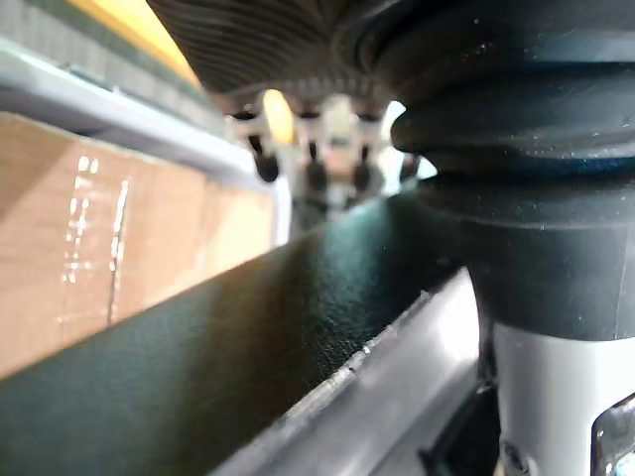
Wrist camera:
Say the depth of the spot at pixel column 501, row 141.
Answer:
0.051 meters
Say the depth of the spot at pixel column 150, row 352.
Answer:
0.062 meters
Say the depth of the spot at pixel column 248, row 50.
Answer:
0.072 meters
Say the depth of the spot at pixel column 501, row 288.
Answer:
0.072 meters
